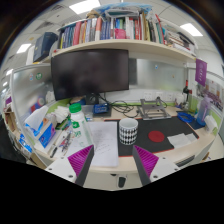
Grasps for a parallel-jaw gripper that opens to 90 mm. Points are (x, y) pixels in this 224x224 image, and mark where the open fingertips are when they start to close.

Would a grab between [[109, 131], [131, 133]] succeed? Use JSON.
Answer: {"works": false, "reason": "finger_hits_object"}

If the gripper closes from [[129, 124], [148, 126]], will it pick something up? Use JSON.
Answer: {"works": false, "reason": "finger_hits_object"}

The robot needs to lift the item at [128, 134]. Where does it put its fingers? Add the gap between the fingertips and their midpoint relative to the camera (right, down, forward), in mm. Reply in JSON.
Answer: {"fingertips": [[118, 128], [138, 128]], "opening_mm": 90, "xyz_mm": [68, 74, 368]}

